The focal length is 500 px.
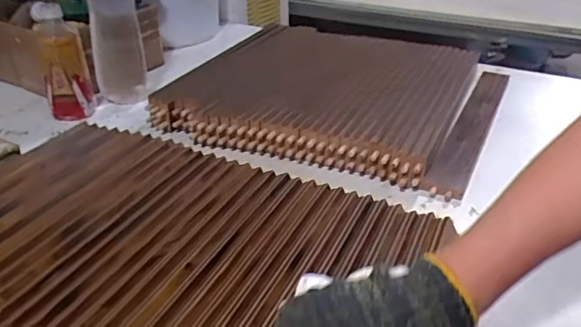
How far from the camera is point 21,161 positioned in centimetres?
63.7

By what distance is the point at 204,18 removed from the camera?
1.266m

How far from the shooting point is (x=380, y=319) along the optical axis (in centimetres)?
31.8

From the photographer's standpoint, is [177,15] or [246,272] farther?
[177,15]

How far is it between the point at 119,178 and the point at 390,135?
1.182 ft

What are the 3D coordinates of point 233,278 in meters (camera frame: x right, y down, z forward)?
(-0.053, 0.108, 0.470)

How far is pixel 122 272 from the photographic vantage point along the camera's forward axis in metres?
0.473

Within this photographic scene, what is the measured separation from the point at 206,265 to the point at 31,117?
0.544 metres

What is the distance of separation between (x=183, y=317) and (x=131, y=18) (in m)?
0.661

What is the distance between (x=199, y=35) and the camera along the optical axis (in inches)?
50.10

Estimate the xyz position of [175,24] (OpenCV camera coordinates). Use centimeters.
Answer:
(-27.1, -32.9, 119.1)

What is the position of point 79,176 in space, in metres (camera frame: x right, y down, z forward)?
(-0.265, 0.016, 0.631)

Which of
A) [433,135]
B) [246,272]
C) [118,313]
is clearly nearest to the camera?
[118,313]

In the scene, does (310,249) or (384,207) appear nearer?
(310,249)

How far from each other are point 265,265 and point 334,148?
262 millimetres

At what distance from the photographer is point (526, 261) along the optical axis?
1.113 feet

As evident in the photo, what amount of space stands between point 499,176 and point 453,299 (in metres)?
0.455

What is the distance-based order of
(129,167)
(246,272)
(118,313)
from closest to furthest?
1. (118,313)
2. (246,272)
3. (129,167)

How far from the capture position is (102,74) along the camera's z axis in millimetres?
921

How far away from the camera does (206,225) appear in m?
0.535

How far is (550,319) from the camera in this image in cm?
49.0

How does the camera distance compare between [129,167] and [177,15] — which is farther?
[177,15]

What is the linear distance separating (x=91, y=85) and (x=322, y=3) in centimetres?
110.0
